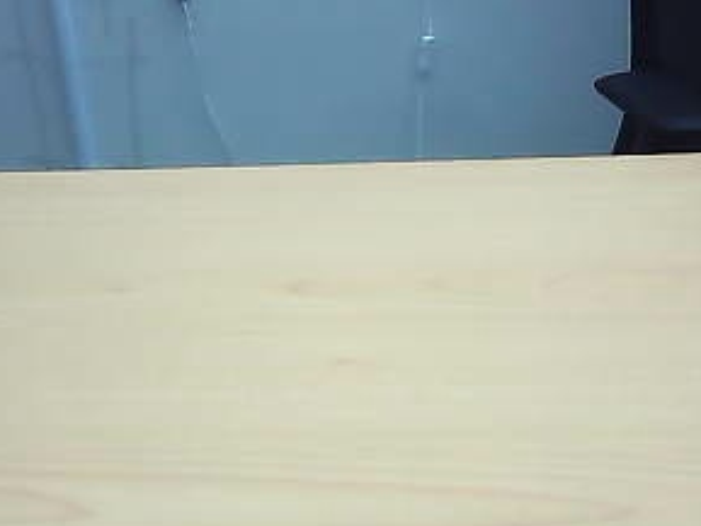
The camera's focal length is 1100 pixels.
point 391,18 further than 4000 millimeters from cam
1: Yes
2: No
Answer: 2
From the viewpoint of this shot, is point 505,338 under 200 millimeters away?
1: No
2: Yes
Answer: 1
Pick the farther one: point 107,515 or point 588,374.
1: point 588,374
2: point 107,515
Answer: 1
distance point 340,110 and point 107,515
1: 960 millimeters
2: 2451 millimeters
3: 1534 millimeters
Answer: 3
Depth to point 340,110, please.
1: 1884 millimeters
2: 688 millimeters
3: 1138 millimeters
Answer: 1
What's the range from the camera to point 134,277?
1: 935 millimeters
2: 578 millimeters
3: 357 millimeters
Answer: 2
